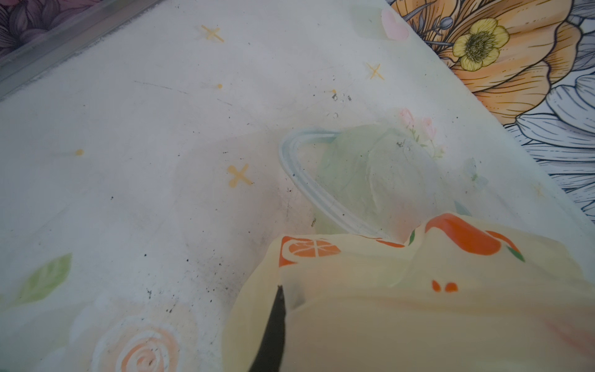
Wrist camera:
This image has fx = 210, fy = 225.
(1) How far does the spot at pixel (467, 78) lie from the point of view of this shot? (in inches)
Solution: 13.0 inches
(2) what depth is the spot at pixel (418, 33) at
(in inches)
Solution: 12.7 inches
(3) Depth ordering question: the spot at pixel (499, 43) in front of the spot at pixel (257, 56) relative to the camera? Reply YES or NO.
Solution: NO
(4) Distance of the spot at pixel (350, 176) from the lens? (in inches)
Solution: 8.7 inches
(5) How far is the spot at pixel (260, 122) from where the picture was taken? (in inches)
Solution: 7.9 inches
